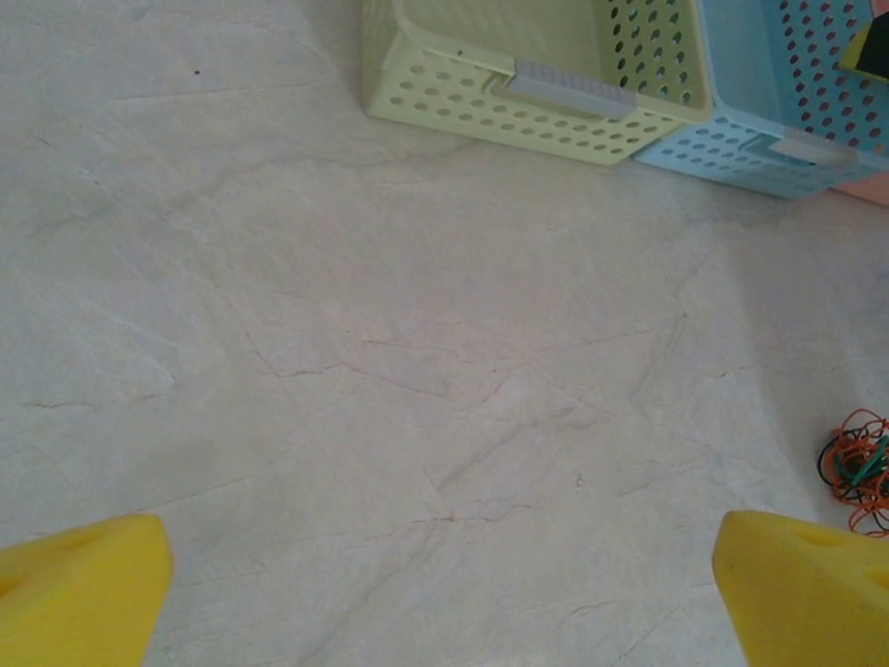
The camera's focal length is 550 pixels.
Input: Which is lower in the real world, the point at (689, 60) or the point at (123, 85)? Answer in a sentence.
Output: The point at (123, 85) is lower.
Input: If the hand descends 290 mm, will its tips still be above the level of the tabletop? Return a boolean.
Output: false
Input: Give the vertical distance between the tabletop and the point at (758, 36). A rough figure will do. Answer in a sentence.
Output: Its height is 17 mm.
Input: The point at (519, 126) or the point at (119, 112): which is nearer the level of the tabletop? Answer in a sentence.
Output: The point at (119, 112) is lower.
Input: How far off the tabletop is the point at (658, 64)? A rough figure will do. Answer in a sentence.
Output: Its height is 55 mm.
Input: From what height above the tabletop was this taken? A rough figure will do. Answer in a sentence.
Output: The camera is at 281 mm.
